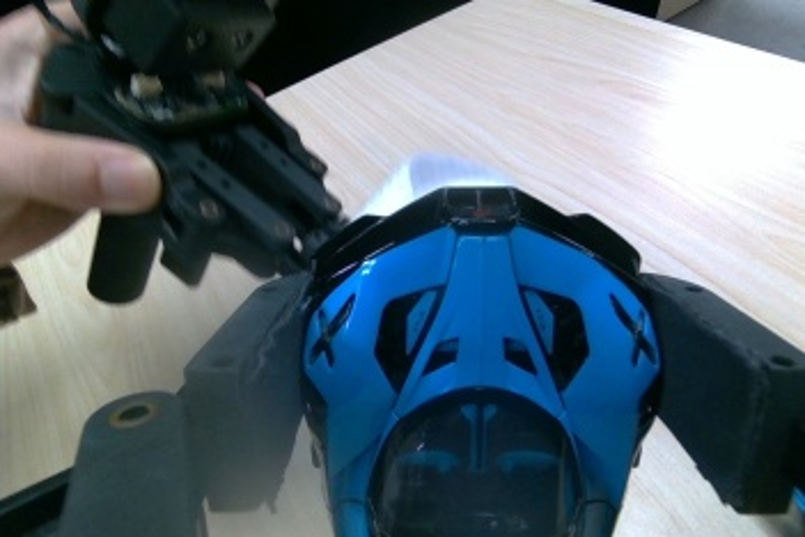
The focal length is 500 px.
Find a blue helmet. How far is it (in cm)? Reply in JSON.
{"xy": [482, 356], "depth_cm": 7.3}
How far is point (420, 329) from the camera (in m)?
0.075
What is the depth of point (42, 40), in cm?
16.3
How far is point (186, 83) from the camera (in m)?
0.169
